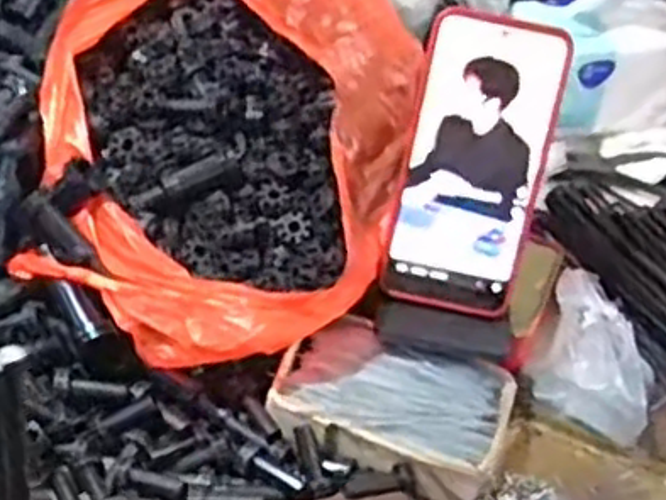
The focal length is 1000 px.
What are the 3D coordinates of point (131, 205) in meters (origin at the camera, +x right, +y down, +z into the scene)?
(-0.116, -0.024, 0.576)

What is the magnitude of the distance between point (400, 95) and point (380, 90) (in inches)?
0.56

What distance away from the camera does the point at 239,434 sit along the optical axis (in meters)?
0.54

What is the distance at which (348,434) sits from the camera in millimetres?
546

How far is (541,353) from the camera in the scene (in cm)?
60.5

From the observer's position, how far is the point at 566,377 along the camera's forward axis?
59.5 cm

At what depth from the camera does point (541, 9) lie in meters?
0.81

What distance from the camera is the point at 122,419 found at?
53.4cm

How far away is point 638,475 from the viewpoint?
0.58 m

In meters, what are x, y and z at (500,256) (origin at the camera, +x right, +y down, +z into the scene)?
(0.096, 0.005, 0.579)

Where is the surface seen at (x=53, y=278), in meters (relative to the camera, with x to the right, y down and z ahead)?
(-0.151, 0.016, 0.536)

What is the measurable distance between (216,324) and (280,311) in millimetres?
35

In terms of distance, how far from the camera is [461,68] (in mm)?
561

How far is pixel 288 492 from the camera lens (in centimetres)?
52.1

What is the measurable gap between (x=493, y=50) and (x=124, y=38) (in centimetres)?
22.6
